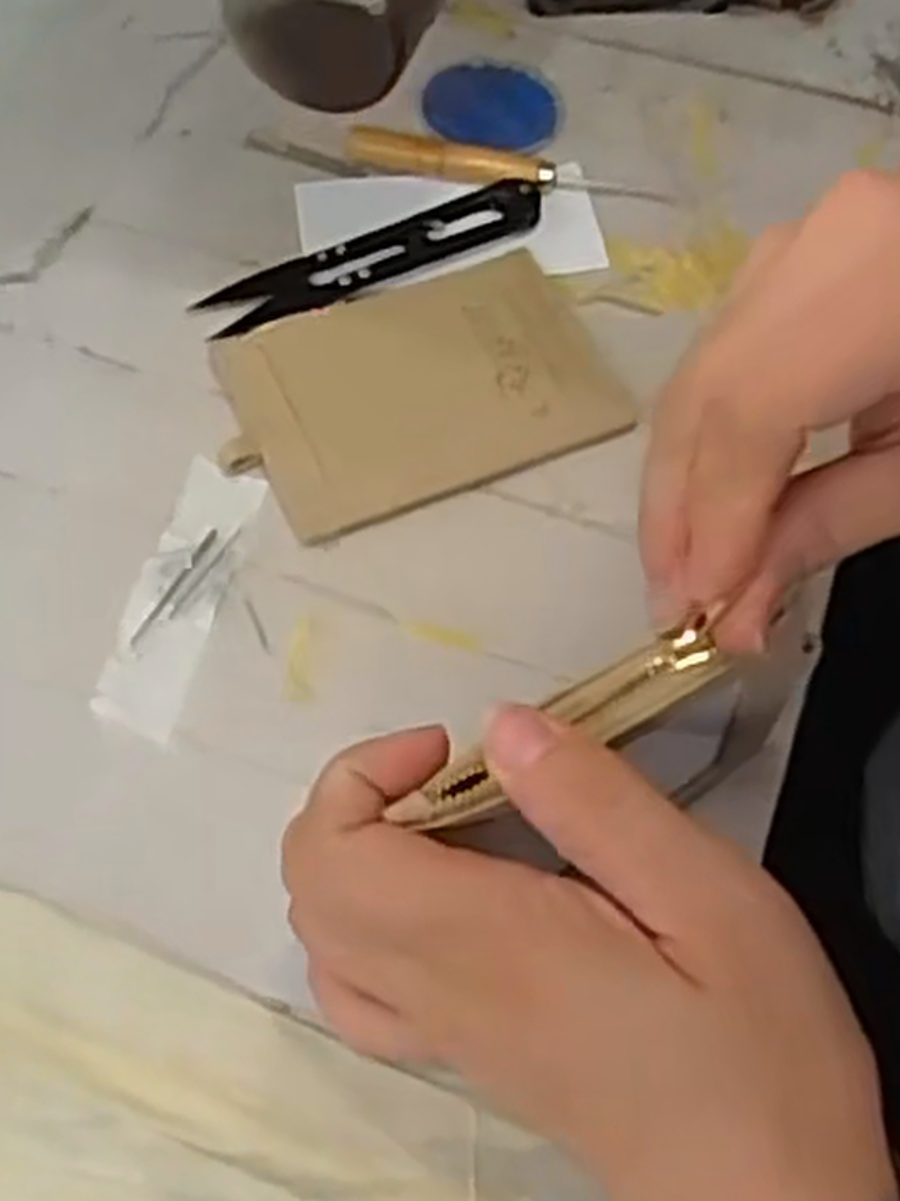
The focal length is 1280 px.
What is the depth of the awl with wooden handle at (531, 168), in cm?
43.7
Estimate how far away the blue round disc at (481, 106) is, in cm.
45.5
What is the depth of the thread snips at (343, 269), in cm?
41.8
